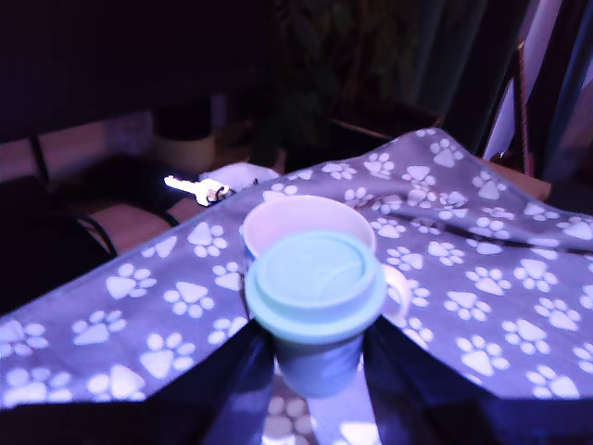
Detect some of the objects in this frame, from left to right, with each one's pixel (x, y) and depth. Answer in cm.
1. black monitor: [64, 63]; 26.5 cm
2. white key: [205, 191]; 40.7 cm
3. white mug: [272, 221]; 28.4 cm
4. green potted plant: [342, 71]; 47.9 cm
5. paw print blanket: [500, 278]; 35.6 cm

